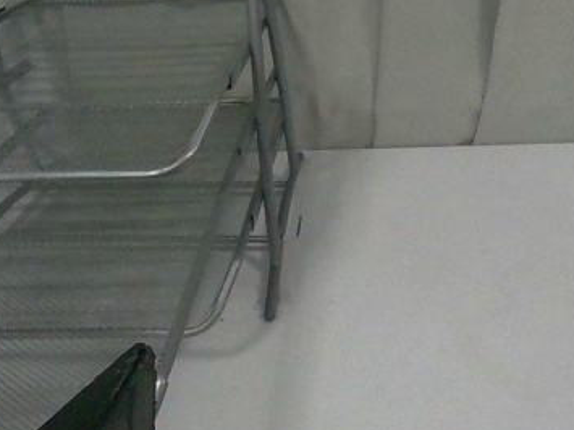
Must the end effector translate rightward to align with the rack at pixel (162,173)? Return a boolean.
False

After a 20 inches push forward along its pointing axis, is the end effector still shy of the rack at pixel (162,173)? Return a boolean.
False

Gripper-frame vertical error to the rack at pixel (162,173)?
Down by 4.2 inches

